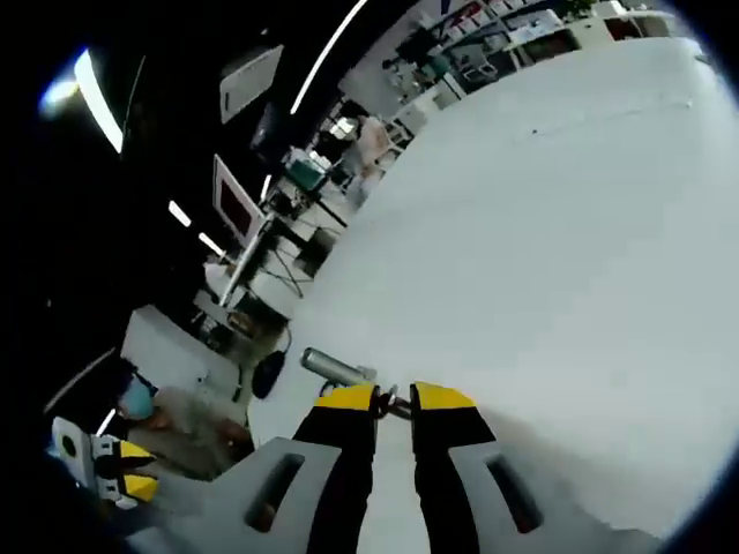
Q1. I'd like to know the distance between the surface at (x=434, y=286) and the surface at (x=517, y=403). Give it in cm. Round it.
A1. 14 cm.

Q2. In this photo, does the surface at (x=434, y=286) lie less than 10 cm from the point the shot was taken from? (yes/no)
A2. No.

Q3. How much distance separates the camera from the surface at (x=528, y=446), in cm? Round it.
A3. 9 cm.

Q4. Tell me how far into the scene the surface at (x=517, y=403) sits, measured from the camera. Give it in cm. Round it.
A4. 11 cm.

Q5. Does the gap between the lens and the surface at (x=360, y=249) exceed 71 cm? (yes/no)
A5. No.

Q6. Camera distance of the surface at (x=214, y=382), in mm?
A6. 2726 mm.

